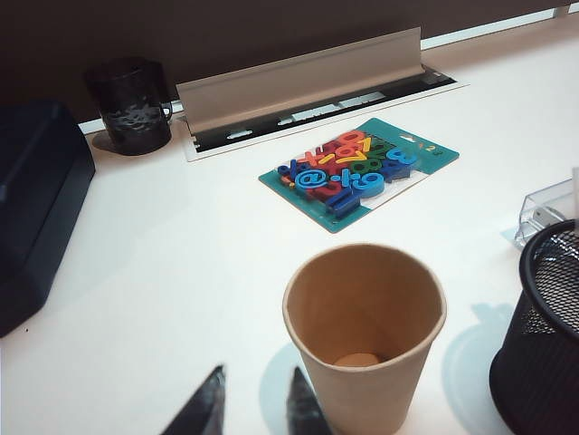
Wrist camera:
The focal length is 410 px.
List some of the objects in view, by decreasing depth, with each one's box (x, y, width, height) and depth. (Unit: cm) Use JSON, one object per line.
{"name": "black mug", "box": [84, 57, 88, 98], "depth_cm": 48.8}
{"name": "colorful magnetic number pack", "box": [277, 130, 140, 89], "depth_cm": 42.4}
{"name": "black case", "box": [0, 102, 95, 235], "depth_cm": 38.5}
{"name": "brown paper cup", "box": [283, 244, 163, 191], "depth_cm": 24.9}
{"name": "black mesh pen holder", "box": [489, 220, 90, 215], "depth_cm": 20.1}

